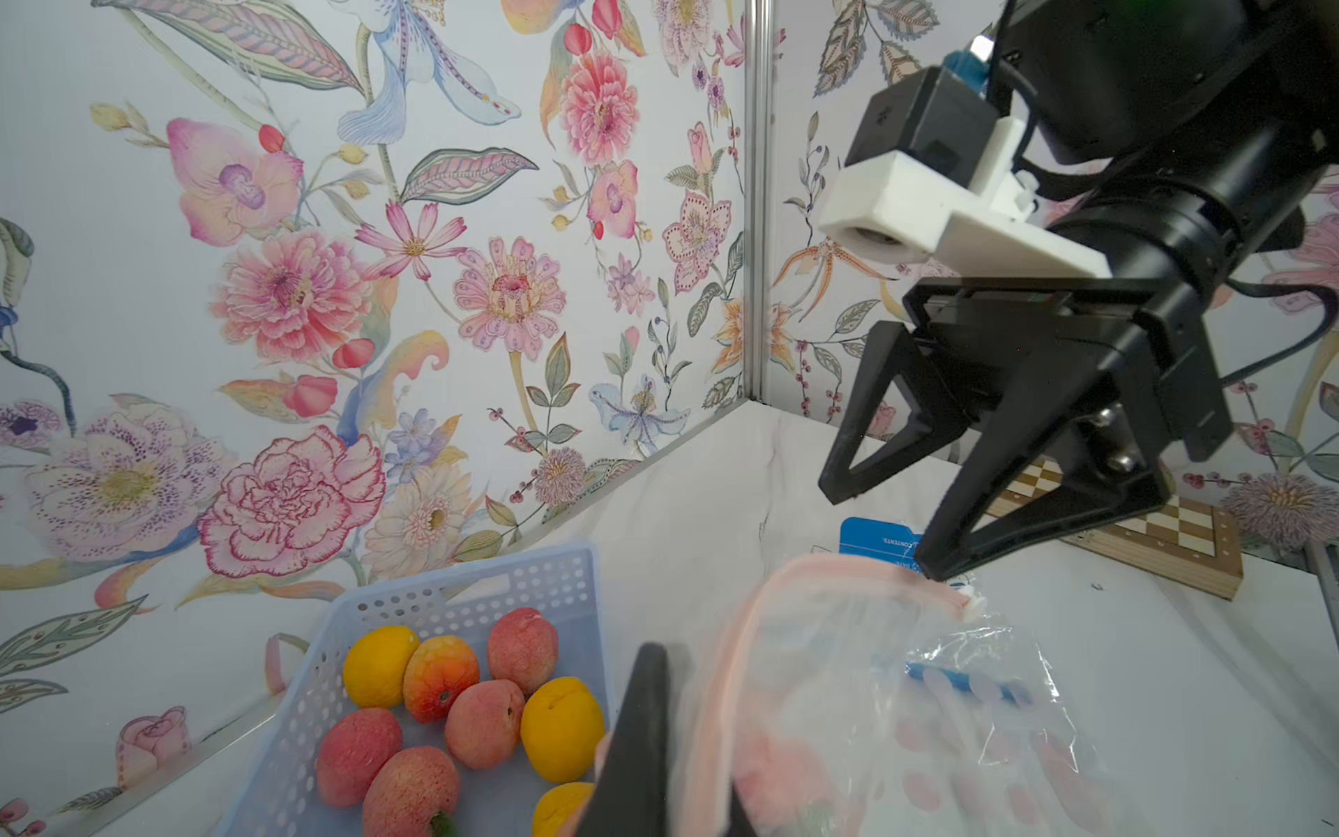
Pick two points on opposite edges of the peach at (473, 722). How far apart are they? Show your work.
Real size ≈ 5.6 cm
Edge pixels: (447, 719), (519, 728)
Size in pixels = √((519 - 447)² + (728 - 719)²) = 73 px
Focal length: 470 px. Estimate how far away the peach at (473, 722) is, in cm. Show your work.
Depth = focal length × real size / size in pixels = 470 × 5.6 / 73 = 36.1 cm
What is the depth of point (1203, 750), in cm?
36.2
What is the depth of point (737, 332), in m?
0.942
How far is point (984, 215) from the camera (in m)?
0.139
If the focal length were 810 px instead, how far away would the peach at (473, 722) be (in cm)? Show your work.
Depth = focal length × real size / size in pixels = 810 × 5.6 / 73 = 62.1 cm
